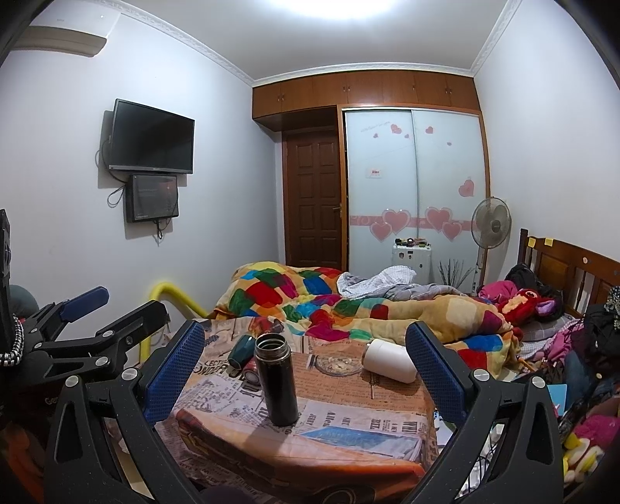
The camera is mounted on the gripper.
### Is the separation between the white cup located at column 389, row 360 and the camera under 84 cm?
Yes.

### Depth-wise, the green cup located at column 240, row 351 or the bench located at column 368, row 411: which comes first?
bench

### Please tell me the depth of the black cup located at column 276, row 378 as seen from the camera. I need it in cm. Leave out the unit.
36.5

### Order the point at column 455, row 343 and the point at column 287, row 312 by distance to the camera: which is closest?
point at column 455, row 343

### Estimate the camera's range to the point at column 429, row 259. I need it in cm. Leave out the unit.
184.7

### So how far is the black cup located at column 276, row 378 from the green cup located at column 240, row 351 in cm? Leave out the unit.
25.0

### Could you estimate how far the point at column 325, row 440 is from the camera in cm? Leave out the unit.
35.5

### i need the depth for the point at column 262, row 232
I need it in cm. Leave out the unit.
286.7

